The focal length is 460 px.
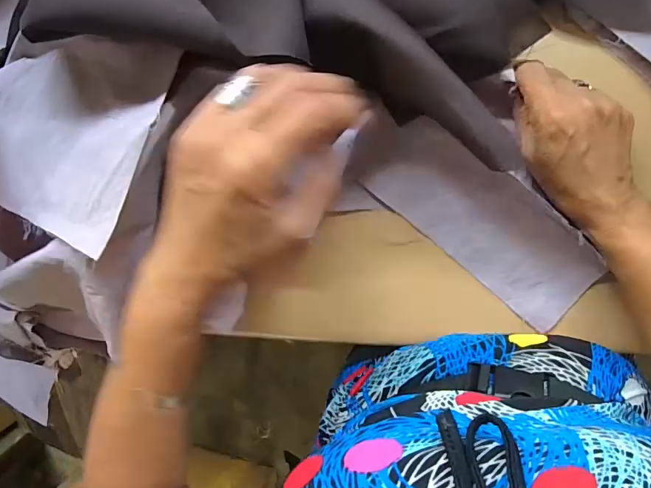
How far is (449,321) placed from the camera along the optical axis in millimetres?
316

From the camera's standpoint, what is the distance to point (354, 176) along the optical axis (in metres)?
0.319

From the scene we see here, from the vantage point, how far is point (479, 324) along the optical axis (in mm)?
310

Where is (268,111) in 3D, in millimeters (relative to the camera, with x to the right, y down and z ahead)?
(-26, -55, 184)

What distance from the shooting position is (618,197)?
226 millimetres

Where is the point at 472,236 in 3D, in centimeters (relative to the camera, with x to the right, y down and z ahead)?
(10.2, -0.6, 30.6)

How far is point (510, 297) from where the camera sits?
0.303 meters

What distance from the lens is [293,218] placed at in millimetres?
202

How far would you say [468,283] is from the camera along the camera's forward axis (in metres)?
0.309

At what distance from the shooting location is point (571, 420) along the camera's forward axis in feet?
0.637

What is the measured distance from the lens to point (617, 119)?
0.217 meters
